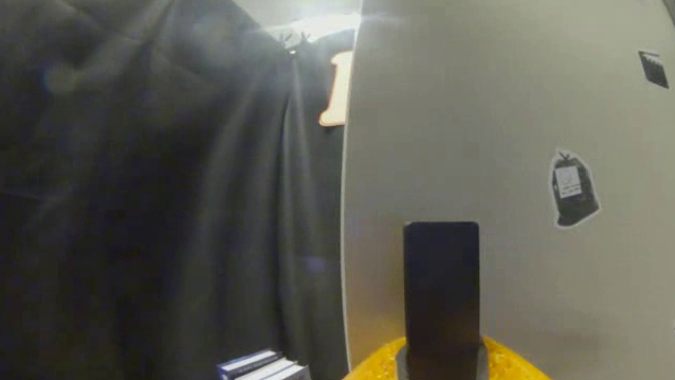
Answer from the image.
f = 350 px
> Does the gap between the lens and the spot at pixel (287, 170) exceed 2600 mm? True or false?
false
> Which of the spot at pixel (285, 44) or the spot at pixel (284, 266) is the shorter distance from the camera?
spot at pixel (284, 266)
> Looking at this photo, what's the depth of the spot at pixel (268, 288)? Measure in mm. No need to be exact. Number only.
1017
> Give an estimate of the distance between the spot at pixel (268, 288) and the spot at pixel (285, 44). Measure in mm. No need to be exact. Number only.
979
